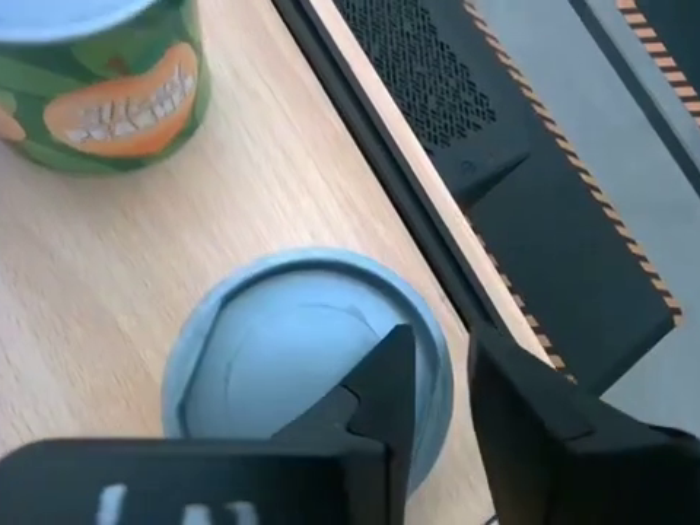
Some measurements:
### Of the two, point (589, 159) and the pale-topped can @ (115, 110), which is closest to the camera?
pale-topped can @ (115, 110)

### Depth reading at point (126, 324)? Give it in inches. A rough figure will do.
5

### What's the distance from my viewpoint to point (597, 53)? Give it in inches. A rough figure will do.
59

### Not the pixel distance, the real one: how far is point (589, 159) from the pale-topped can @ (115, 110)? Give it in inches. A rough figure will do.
60

